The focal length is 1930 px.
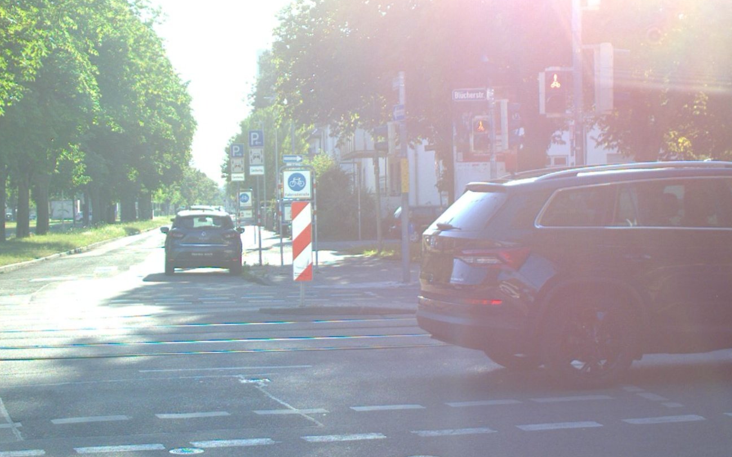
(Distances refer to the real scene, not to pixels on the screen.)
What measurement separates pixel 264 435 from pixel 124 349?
22.0 feet

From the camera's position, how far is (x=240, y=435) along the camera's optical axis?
1238cm

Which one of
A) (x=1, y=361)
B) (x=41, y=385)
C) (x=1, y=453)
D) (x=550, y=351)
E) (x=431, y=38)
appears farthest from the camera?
(x=431, y=38)

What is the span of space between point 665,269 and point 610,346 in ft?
2.30

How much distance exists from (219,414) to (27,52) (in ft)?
138

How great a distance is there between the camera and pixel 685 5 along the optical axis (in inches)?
1261

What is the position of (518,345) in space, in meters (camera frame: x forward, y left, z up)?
(14.48, -1.15, -0.87)

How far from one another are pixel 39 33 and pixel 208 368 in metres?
38.2

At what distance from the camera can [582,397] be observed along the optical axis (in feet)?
46.4

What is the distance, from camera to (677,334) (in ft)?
47.3

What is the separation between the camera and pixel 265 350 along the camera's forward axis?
59.7 ft

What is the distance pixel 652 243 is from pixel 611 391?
45.1 inches

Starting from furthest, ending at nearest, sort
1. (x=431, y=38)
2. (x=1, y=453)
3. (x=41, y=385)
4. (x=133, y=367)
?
(x=431, y=38), (x=133, y=367), (x=41, y=385), (x=1, y=453)

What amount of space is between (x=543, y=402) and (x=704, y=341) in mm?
1422

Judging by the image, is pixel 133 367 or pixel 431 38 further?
pixel 431 38

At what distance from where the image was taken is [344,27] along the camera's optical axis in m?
46.6

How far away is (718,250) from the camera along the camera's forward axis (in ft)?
47.5

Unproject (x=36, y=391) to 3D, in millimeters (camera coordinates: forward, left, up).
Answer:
(14877, 2556, -1258)

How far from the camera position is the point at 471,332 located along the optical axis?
14.1m

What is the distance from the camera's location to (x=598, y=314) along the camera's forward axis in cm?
1428

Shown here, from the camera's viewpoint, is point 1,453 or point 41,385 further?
point 41,385

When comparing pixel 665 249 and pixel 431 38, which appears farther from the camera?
pixel 431 38

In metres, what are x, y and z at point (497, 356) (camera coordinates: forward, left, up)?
(14.23, -0.97, -0.94)
